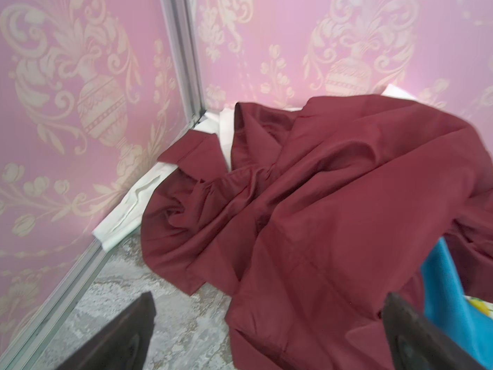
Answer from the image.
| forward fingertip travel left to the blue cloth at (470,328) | 38 mm |
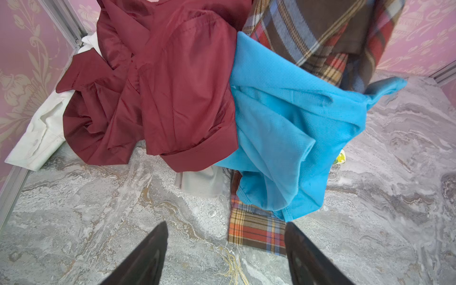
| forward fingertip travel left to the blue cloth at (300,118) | 76 mm |
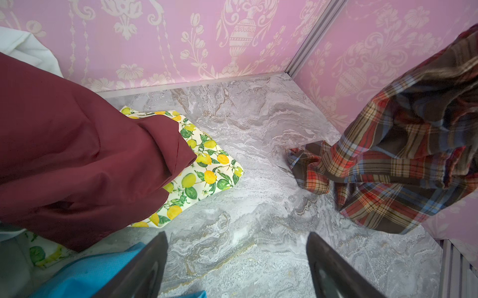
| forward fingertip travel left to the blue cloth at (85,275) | 32 mm |
